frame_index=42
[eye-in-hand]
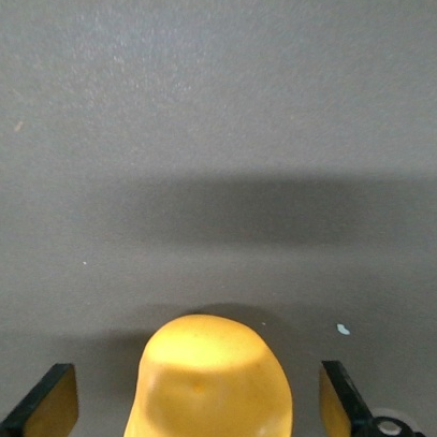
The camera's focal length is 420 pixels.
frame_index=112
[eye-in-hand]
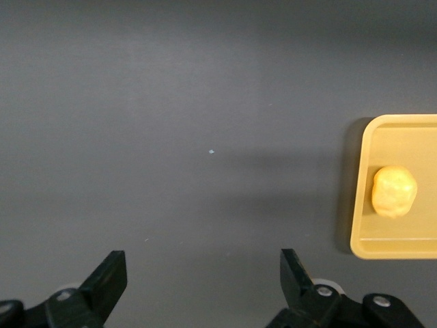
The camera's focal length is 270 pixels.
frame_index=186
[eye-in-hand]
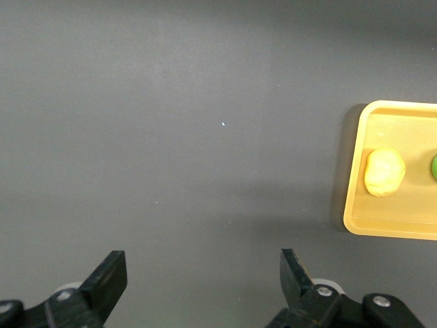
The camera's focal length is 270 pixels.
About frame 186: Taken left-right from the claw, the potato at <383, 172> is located 12.2 inches right.
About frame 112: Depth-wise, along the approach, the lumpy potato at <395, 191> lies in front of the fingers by 10.6 inches.
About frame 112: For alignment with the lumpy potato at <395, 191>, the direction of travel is right.
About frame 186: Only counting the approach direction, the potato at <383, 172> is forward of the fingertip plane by 12.6 inches.
